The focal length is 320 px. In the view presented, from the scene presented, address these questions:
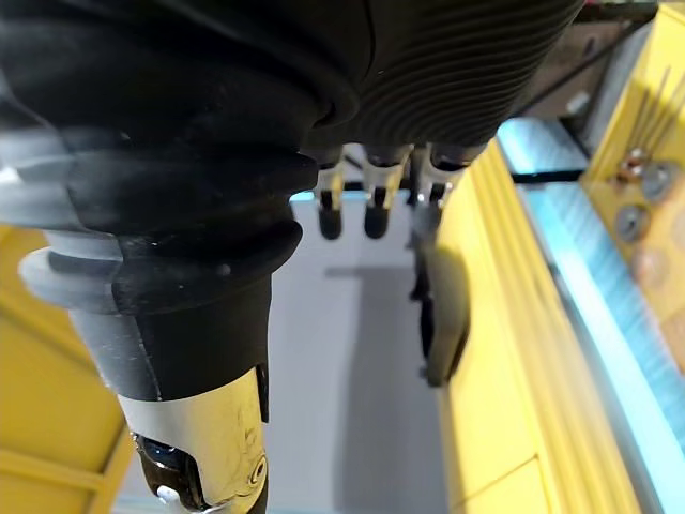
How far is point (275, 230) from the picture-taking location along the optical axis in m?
0.07

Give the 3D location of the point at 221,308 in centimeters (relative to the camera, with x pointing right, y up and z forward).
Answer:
(-2.3, -0.8, 6.4)

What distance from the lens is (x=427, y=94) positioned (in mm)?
72

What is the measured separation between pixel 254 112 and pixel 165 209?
0.81 inches

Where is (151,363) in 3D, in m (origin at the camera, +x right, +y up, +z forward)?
(-0.036, -0.019, 0.063)

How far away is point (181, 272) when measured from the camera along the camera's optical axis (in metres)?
0.06

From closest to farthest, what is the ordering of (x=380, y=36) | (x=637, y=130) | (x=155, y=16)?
1. (x=155, y=16)
2. (x=380, y=36)
3. (x=637, y=130)

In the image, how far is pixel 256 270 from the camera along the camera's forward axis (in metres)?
0.06

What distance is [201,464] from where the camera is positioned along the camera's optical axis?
0.258 ft

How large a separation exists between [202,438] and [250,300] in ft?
0.12

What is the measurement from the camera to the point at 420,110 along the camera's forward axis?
3.06 inches

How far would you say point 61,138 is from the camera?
43 mm

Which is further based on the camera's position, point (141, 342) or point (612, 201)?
point (612, 201)

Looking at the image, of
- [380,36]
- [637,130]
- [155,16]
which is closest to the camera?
[155,16]

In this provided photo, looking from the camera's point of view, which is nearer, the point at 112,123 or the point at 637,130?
the point at 112,123

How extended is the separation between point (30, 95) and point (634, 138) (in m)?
1.04

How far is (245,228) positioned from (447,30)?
5.1cm

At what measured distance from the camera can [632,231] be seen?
76.2cm

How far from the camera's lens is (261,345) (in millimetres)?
77

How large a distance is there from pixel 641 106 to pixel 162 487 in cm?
102.0

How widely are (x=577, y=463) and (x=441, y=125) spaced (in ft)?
0.93

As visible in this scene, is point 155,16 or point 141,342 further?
point 141,342

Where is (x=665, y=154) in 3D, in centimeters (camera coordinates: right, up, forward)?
(66.5, 23.0, 64.6)
